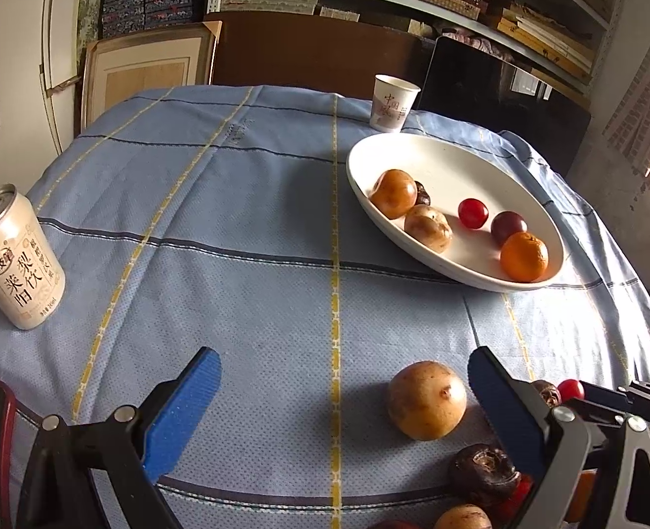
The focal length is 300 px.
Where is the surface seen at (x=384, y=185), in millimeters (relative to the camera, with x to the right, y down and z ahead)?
(48, -64, 237)

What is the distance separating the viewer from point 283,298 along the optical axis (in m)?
0.206

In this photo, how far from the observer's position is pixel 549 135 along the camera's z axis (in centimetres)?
110.7

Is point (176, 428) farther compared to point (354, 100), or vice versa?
point (354, 100)

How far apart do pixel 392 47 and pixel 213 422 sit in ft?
4.341

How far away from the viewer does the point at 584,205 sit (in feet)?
1.372

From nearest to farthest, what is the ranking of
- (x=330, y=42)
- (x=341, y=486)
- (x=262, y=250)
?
(x=341, y=486)
(x=262, y=250)
(x=330, y=42)

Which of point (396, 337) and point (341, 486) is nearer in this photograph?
point (341, 486)

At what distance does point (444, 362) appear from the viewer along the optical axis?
0.189 m

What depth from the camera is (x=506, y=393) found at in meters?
0.076

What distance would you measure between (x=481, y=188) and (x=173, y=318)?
38.2 centimetres

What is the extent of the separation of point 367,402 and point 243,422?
0.238ft

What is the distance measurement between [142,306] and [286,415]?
0.395 ft

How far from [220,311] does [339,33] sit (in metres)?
1.221

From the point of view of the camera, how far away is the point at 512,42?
0.914m

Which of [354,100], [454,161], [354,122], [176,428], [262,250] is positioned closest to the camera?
[176,428]

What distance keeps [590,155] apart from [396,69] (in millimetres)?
1146

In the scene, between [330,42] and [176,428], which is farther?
[330,42]

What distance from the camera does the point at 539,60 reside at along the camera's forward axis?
3.112 ft

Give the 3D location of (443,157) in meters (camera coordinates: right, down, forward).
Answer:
(0.159, -0.146, 0.373)

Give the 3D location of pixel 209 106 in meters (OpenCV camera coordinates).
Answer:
(-0.192, -0.256, 0.422)

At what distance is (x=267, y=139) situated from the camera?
36.0 cm

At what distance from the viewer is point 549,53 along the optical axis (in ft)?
2.824
